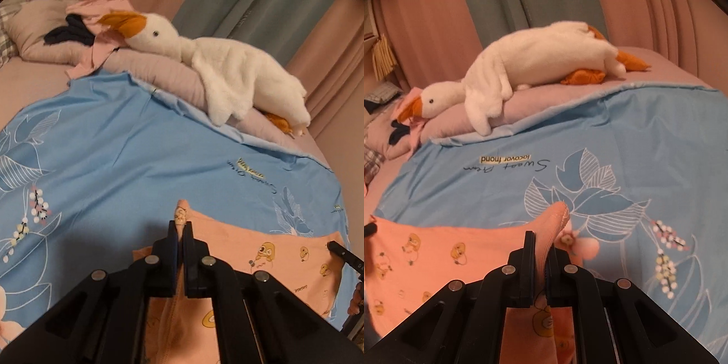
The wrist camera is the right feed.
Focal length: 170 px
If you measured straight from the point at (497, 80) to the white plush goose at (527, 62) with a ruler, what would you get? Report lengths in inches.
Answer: 3.8 inches
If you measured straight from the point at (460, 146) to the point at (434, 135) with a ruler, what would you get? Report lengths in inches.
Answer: 6.2 inches
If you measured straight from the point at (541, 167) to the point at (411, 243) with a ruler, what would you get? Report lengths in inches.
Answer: 10.2 inches
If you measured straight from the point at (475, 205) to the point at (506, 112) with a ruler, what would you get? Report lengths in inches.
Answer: 9.7 inches
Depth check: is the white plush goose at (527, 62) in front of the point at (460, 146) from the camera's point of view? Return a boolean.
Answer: true
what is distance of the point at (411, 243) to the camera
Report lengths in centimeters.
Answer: 20.0 centimeters
